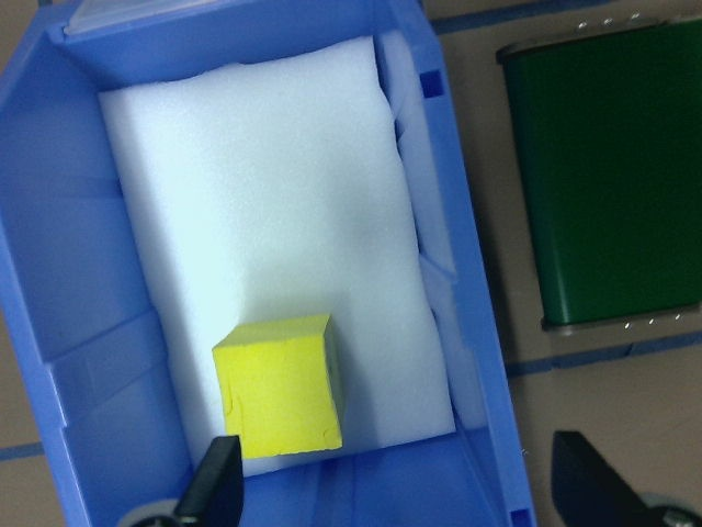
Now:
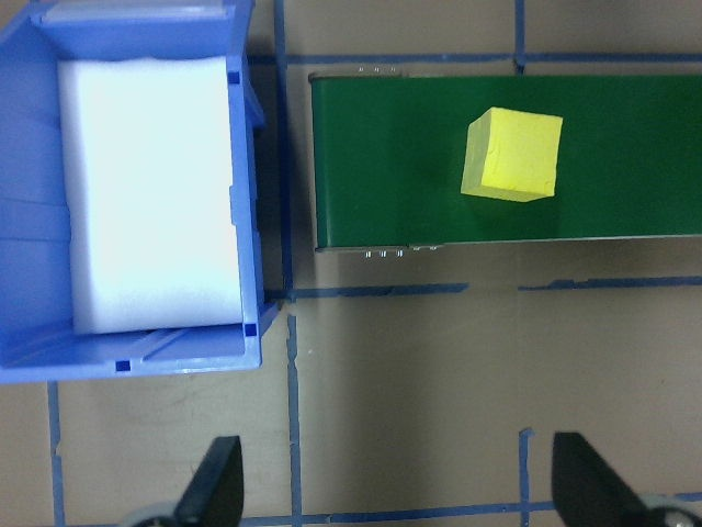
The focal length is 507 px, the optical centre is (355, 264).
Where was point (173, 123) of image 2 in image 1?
[287, 159]
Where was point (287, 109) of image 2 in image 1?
hidden
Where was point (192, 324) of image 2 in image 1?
[360, 451]
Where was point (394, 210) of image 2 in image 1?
[678, 250]
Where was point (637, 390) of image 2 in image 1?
out of view
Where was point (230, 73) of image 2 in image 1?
[424, 76]
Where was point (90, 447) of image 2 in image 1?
out of view
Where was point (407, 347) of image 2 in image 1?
[662, 427]
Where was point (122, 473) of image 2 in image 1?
out of view
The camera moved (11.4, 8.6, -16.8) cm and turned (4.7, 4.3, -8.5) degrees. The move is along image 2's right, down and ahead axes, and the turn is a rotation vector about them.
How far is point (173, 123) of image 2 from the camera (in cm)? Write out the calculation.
Match in image 1: (287, 159)
Lens distortion: small
With the camera's turn undone = (287, 159) rotated by (-4.7, -4.3, 8.5) degrees = (262, 189)
Disparity in x = 262 − 173 = 89 px
Pixels from centre = 262 − 355 = -93 px
Depth = (focal length × move right − pixels from centre × move ahead) ÷ disparity = (507 × 11.4 − (-93) × (-16.8)) ÷ 89 = (5779.8 − 1562.4) ÷ 89 = 4217.4 ÷ 89 = 47.4 cm
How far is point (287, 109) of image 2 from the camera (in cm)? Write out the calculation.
Match in image 1: hidden, so can't triangulate
Estimated depth ≈ 51.2 cm
